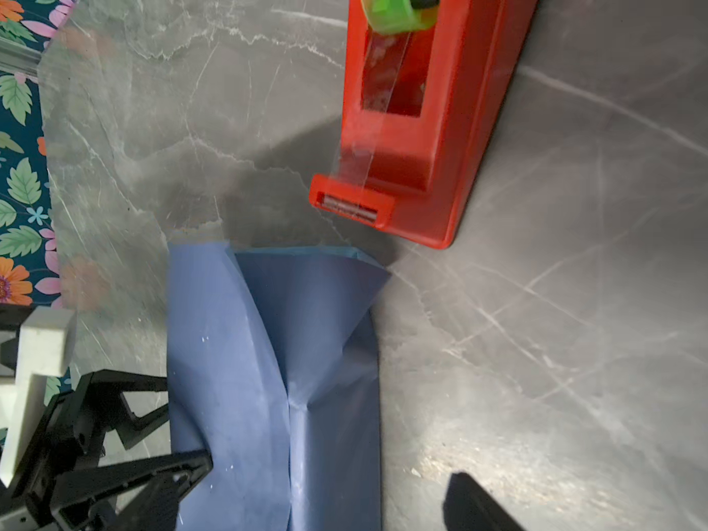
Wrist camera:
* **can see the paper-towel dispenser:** No
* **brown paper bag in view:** No
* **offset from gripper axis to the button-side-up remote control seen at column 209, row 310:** Not in the image
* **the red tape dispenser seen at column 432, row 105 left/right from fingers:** 1.9 inches to the right
